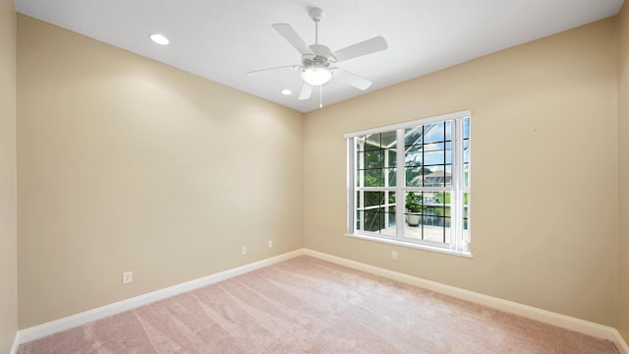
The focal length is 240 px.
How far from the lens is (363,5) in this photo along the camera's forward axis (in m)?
1.95

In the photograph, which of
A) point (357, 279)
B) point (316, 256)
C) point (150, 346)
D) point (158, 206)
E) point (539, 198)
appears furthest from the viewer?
point (316, 256)

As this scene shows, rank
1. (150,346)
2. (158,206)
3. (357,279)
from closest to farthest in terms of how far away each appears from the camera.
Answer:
(150,346) < (158,206) < (357,279)

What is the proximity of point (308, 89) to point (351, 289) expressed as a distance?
7.99ft

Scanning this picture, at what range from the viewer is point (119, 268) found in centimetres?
254

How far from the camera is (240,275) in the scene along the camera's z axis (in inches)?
138

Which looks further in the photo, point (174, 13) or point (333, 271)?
point (333, 271)

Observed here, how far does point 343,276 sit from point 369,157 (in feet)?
6.16

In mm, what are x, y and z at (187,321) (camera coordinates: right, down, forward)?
(-1239, 1402, 2375)

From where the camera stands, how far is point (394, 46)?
251cm

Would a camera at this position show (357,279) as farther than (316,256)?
No

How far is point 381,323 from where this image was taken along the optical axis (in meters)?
2.35

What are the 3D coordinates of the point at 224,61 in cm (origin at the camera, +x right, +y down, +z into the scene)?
(-104, -133, 282)

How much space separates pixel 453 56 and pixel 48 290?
4.57m

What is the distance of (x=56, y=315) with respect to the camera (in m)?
2.18

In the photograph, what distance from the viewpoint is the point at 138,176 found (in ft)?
8.80

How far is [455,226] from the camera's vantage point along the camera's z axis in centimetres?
295

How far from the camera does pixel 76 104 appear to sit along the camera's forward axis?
2312 mm

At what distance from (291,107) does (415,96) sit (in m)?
2.12

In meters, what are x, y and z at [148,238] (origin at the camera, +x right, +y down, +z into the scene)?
(-1.87, 0.70, 2.76)

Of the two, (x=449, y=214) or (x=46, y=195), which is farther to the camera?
(x=449, y=214)

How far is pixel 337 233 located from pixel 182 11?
3.46 meters

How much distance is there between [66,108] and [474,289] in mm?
4541
